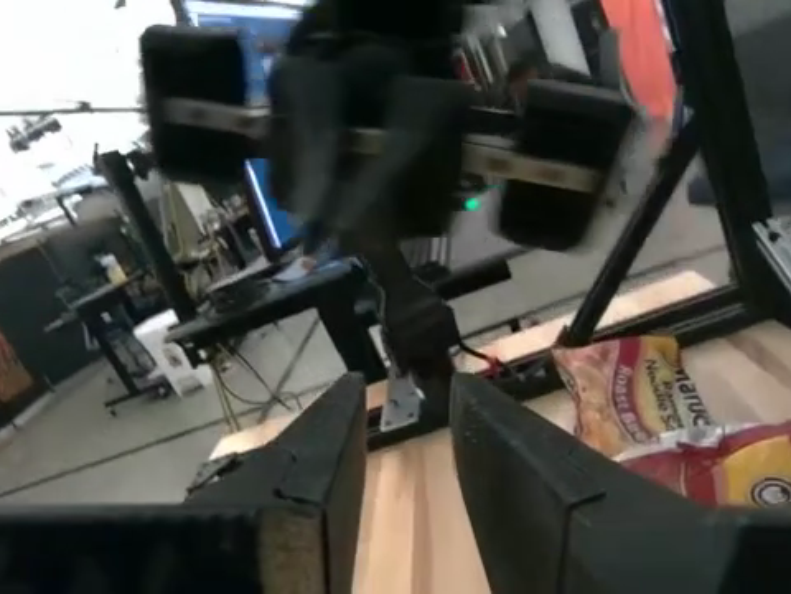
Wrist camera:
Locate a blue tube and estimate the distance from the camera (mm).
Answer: No blue tube in this image
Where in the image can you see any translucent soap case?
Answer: Not in frame
